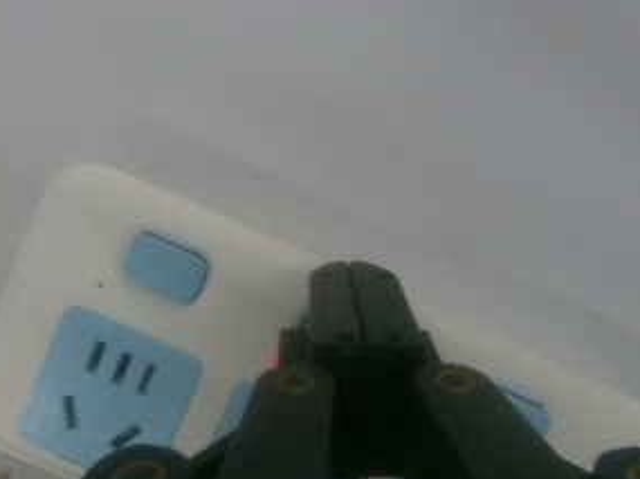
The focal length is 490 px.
Hey, how wide's the blue button at (x=165, y=266) (inches)? Format: JSON Answer: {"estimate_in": 0.5}
What size is the blue button at (x=165, y=266) along its longest edge (inches)? Format: JSON Answer: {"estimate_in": 0.7}
